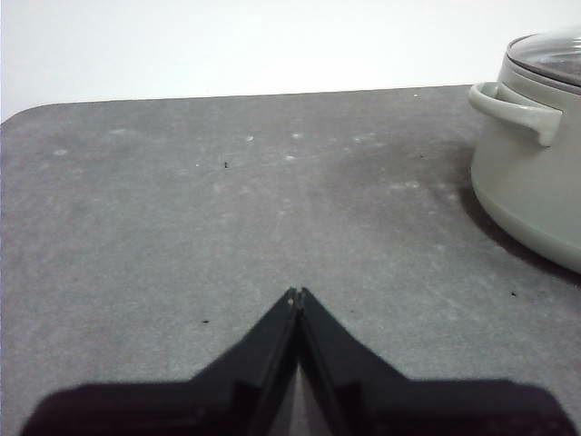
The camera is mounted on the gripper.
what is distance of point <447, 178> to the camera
About 45.1 centimeters from the camera.

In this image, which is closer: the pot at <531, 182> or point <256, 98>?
The pot at <531, 182> is nearer.

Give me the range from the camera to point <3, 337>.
Roughly 27.2 centimeters.

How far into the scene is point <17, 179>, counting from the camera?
Depth: 46.3 centimeters.

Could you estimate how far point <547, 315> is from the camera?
About 28.3 centimeters.

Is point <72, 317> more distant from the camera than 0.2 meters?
yes

